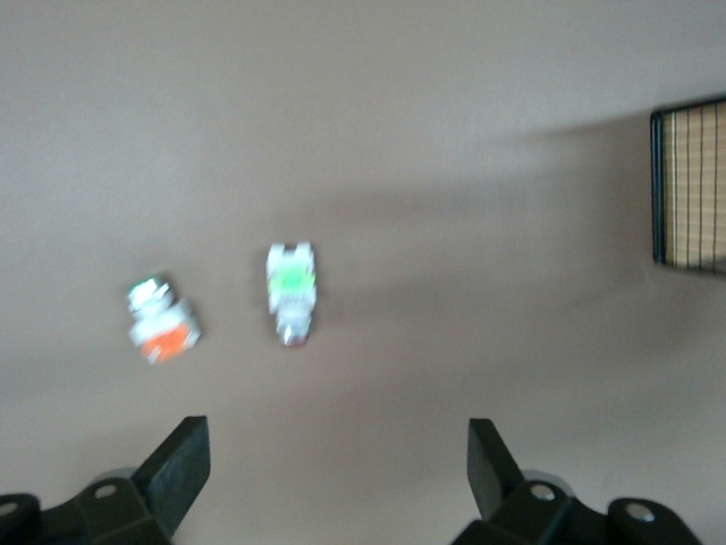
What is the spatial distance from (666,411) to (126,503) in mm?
580

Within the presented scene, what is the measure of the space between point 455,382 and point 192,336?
0.252m

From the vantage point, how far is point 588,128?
41.8 cm

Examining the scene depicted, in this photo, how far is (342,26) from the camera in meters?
0.356

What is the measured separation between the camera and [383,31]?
1.191 feet

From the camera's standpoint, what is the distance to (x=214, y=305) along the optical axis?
0.377 metres

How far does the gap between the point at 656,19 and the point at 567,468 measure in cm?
46.6

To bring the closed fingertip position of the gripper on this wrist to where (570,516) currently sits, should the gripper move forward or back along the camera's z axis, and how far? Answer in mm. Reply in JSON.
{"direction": "back", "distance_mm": 66}

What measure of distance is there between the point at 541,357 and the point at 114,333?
40.5 cm

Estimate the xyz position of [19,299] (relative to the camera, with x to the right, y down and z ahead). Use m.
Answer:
(-0.275, 0.017, 0.345)

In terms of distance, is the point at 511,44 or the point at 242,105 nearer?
the point at 242,105

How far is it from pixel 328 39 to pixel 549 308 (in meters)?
0.326

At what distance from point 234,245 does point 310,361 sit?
0.125 meters

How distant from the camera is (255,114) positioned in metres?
0.355

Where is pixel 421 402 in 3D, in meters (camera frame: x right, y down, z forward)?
(0.054, 0.124, 0.436)

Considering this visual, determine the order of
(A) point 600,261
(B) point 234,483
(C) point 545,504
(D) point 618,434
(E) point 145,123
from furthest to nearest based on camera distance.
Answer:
(D) point 618,434, (A) point 600,261, (B) point 234,483, (E) point 145,123, (C) point 545,504

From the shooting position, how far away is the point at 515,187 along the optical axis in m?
0.414

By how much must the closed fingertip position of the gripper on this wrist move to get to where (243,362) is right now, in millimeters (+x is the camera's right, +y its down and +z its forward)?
(-100, 14, 228)

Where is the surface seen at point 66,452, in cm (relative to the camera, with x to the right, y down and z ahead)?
(-25.9, 15.1, 37.5)

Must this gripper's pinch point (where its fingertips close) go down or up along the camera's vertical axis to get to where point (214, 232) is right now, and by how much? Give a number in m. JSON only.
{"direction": "up", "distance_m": 0.100}

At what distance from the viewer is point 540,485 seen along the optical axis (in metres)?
0.108

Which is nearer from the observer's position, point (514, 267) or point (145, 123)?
point (145, 123)

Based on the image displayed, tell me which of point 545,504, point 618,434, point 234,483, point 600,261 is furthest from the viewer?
point 618,434

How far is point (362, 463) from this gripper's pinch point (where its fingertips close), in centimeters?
29.8

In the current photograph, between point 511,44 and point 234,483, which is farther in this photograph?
point 234,483

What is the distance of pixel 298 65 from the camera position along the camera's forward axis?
1.163 ft

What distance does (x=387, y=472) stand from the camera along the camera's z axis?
1.457ft
